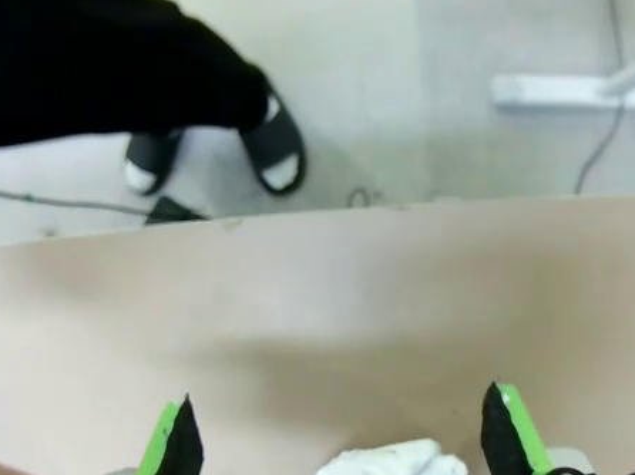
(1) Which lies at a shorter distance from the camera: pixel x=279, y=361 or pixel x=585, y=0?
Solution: Pixel x=279, y=361
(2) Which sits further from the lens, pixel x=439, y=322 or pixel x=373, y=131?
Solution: Pixel x=373, y=131
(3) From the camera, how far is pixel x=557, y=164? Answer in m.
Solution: 0.959 meters
